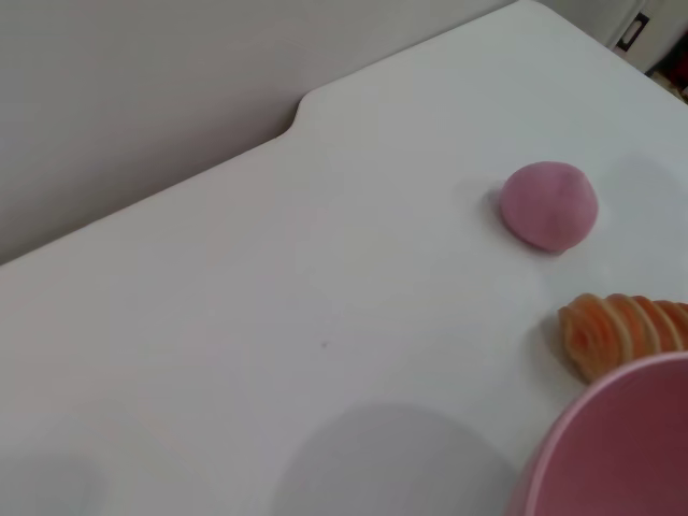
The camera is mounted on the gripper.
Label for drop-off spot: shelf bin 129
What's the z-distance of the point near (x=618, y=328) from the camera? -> 37.7 centimetres.
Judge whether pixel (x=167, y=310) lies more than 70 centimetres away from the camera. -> No.
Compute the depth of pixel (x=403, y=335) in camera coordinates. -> 38.2 centimetres.
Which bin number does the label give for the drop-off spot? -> Bin 129
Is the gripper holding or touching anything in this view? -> No gripper fingers can be clearly seen, so the photo doesn't show it holding anything.
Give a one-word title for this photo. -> Tabletop
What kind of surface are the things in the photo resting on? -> A smooth white tabletop
